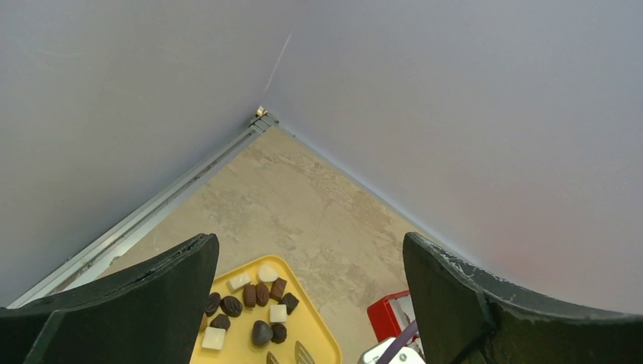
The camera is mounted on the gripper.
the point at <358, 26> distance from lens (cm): 65
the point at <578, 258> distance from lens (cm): 75
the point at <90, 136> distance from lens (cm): 37
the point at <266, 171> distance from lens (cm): 71
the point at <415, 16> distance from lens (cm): 60
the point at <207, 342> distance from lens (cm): 44
